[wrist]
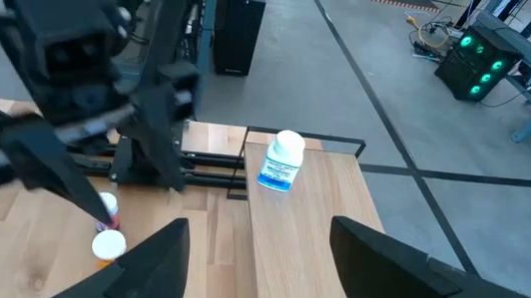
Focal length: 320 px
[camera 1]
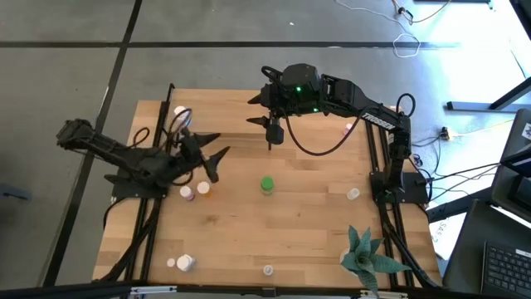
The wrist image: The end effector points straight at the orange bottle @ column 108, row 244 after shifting 18.8 cm left and 19.4 cm down.
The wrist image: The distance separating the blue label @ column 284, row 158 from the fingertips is 32.5 cm.
